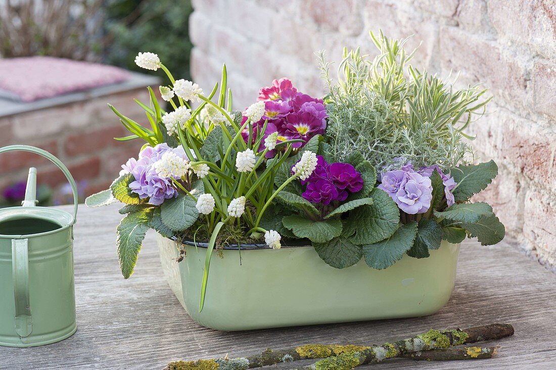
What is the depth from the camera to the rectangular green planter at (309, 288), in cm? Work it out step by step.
Edge pixels: (166, 280), (453, 288)
Physical size across the view ~ 32.8 cm
Apparent size = sqrt((453 - 166)**2 + (288 - 280)**2) = 287 px
Focal length ~ 1580 px
Distance = focal length * physical size / apparent size = 1580 * 32.8 / 287 = 180.6 cm
